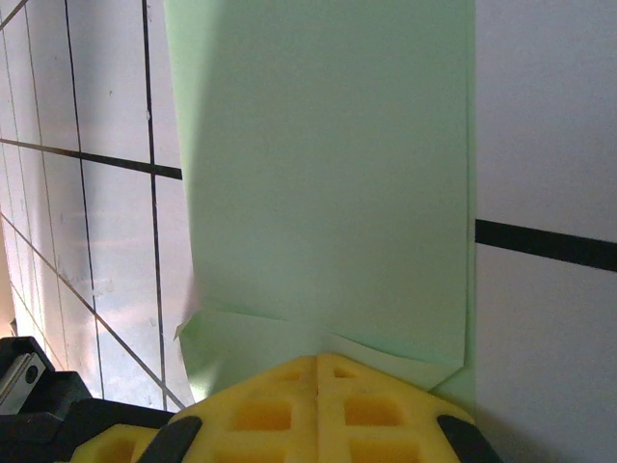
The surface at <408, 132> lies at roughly seven centimetres from the camera.
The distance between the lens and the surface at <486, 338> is seven centimetres.
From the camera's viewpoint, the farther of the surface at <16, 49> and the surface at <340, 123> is the surface at <16, 49>.
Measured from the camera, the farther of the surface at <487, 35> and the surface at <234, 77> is the surface at <234, 77>.
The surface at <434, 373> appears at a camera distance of seven centimetres.
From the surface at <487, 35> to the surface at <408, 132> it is two centimetres.
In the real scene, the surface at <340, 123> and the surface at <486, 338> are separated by five centimetres, point to point.
